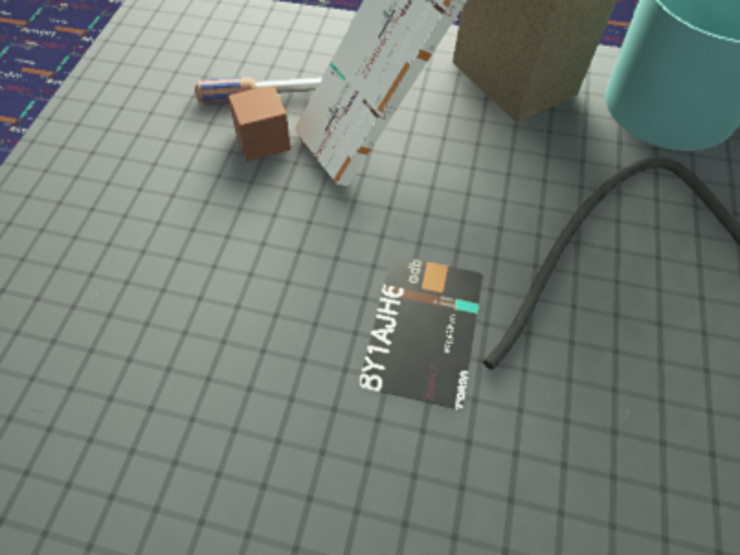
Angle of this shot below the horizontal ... 56°
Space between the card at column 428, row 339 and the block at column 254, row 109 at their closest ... 11 cm
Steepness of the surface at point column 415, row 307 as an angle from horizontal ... 0°
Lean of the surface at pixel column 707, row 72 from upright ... 4°
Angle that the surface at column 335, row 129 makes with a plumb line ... 36°
